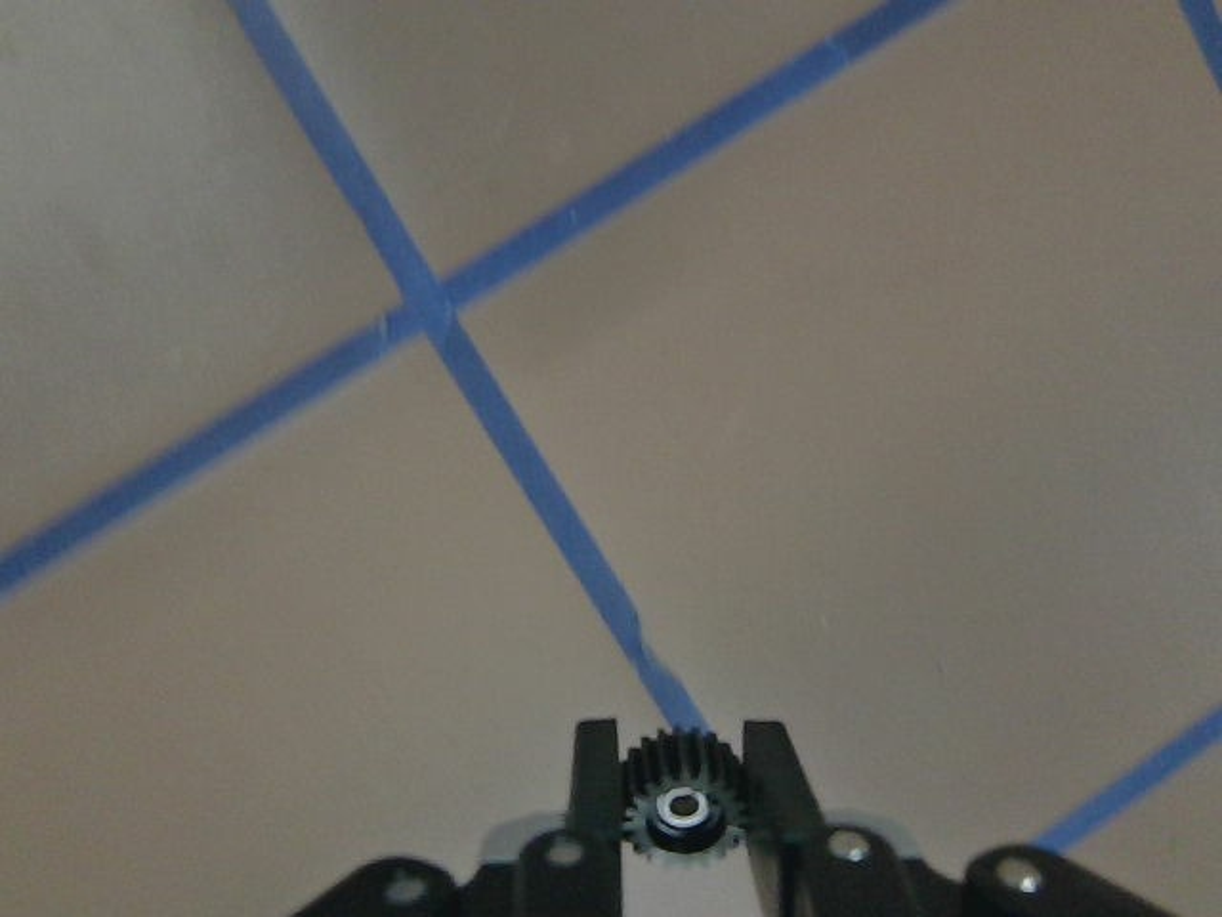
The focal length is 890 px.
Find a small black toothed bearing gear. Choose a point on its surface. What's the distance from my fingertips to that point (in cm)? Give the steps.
Where the fingertips would meet: pixel (680, 778), depth ≈ 16.0 cm
Small black toothed bearing gear: pixel (684, 810), depth ≈ 14.7 cm
Ahead = object depth - fingertip depth = 14.7 - 16.0 = -1.3 cm
Right of the fingertips ≈ 0.0 cm
Down from the fingertips ≈ 0.1 cm
Total distance = √(ahead² + right² + down²) = √((-1.3)² + 0.0² + 0.1²) = 1.3 cm
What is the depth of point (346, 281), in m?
0.249
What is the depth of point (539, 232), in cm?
25.3
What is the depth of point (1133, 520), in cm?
27.9
